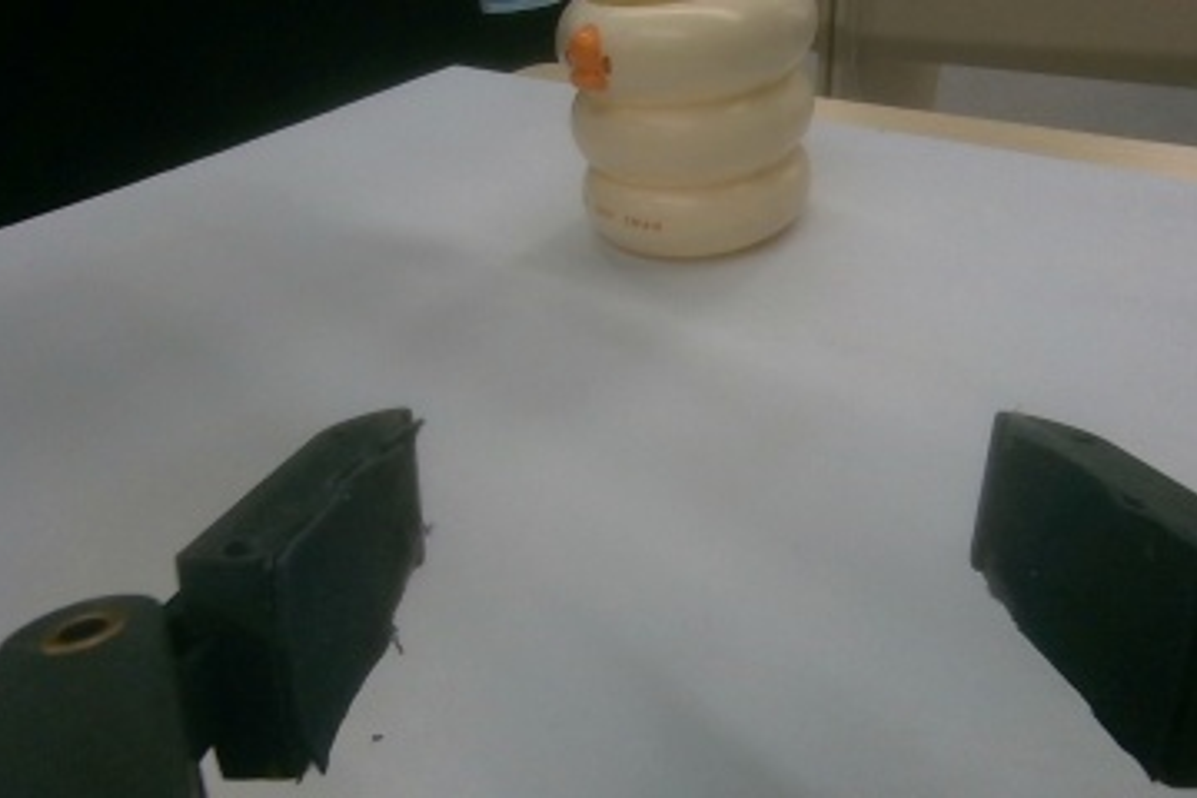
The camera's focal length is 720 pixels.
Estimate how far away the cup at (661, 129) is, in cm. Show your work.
True size ~ 9.4 cm
Opposite edges: (573, 129), (806, 129)
Size in the image = 806 - 573 = 233 px
Depth = focal length * true size / size in the image = 720 * 9.4 / 233 = 29.0 cm
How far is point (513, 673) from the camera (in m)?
0.170
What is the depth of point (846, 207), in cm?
33.2
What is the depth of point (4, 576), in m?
0.210
